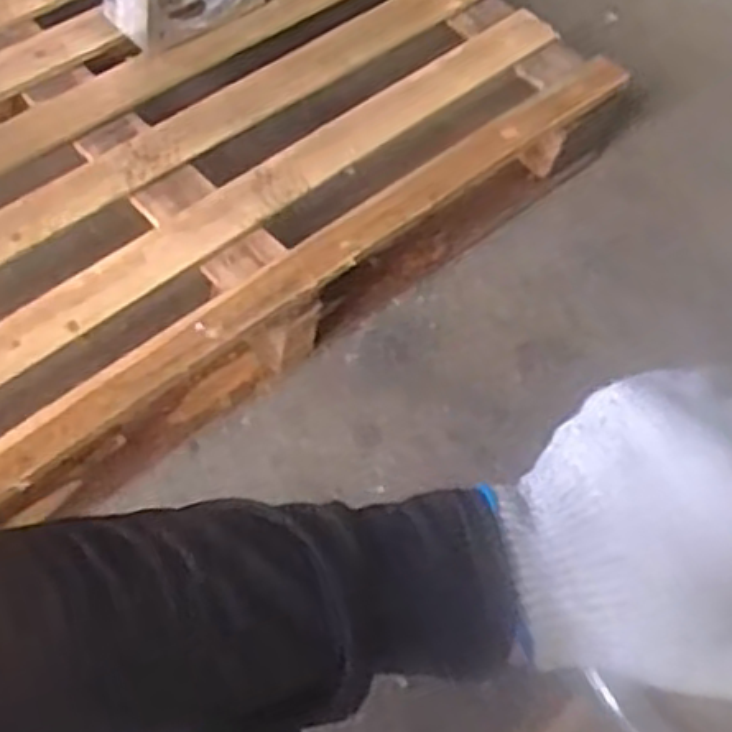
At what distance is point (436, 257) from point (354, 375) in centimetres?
19.6

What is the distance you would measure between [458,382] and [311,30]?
471 millimetres

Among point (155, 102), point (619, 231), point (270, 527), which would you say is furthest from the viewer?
point (619, 231)

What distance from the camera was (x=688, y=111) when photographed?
143.7cm

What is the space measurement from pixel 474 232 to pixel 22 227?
1.817 feet

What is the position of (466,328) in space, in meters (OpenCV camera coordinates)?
(0.114, -0.045, 1.250)

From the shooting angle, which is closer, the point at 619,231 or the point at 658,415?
the point at 658,415

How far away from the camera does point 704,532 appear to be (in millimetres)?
366

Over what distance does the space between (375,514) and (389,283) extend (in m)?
0.89

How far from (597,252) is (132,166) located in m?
0.57

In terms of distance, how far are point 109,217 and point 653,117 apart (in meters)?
0.75

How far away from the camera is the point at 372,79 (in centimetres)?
127.9

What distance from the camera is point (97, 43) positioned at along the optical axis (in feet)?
4.01

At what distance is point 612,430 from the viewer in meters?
0.39

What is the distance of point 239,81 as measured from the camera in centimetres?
121.3

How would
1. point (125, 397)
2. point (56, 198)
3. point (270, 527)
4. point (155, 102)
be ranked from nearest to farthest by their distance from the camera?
point (270, 527) < point (125, 397) < point (56, 198) < point (155, 102)

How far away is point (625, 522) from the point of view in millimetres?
376

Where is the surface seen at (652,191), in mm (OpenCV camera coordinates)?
(353, -220, 1370)

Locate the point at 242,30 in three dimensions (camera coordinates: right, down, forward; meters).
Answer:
(-0.149, -0.412, 1.259)

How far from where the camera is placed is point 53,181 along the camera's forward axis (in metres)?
1.09

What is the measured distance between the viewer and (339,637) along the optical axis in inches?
14.51

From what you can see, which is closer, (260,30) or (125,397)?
(125,397)
